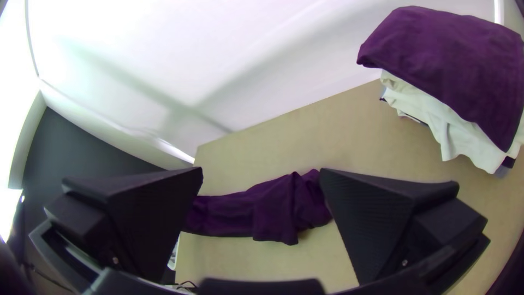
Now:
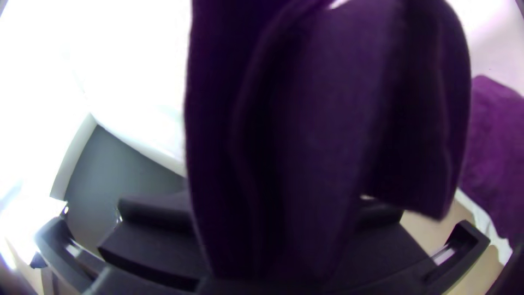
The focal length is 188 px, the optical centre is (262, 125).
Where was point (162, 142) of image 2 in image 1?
[106, 111]
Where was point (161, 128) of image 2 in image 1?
[106, 92]
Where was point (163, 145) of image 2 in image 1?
[107, 115]
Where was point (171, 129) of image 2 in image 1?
[115, 92]
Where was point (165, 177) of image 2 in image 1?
[111, 156]
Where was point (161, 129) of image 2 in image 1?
[105, 95]
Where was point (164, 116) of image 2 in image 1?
[109, 77]
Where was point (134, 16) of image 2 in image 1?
out of view
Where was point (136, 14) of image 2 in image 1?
out of view
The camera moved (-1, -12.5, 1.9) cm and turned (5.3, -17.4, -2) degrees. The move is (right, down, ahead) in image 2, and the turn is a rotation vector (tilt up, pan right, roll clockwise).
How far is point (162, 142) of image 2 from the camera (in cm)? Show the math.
Match in image 1: (106, 111)
Lens distortion: too large to triangulate
Depth by eye ≈ 104.6 cm
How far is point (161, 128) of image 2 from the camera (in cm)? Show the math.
Match in image 1: (106, 92)
Lens distortion: too large to triangulate
Depth by eye ≈ 86.9 cm
